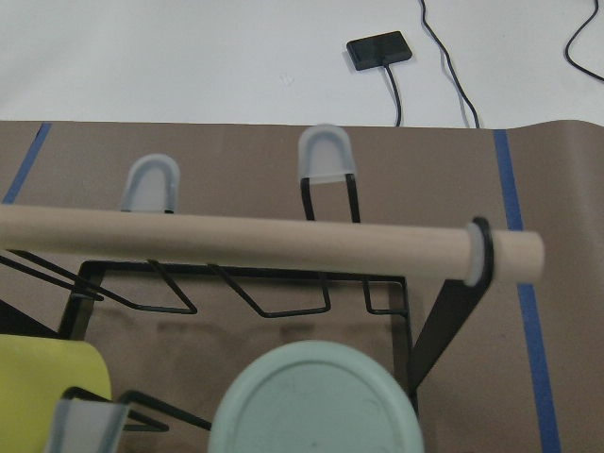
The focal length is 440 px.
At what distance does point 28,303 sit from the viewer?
316mm

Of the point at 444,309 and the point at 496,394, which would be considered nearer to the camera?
the point at 444,309

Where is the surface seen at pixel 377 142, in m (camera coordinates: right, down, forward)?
(0.062, -0.071, 0.363)

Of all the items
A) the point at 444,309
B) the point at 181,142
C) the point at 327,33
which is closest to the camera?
the point at 444,309

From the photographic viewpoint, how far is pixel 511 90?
1.715ft

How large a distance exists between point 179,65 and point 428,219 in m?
0.428

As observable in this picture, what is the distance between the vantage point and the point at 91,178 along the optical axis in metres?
0.371

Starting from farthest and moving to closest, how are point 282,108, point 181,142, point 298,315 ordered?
point 282,108 → point 181,142 → point 298,315

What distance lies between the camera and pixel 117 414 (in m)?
0.122

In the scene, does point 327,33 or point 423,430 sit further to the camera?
point 327,33

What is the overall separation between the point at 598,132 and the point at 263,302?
29.4 cm

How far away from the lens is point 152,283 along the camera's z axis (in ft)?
1.034

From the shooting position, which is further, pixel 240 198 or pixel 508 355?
pixel 240 198

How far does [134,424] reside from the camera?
0.266m

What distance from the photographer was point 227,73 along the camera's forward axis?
576 millimetres

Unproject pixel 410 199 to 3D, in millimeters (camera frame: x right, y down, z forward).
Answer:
(82, -22, 334)

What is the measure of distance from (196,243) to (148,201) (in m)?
0.043

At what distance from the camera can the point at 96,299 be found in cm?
30.6

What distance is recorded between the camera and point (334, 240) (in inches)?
4.65

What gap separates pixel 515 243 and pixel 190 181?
0.292 meters

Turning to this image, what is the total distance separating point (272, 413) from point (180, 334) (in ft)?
0.629

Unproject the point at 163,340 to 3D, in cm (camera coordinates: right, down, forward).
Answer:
(-9.3, 7.5, 29.4)

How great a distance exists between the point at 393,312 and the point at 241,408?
0.603 feet
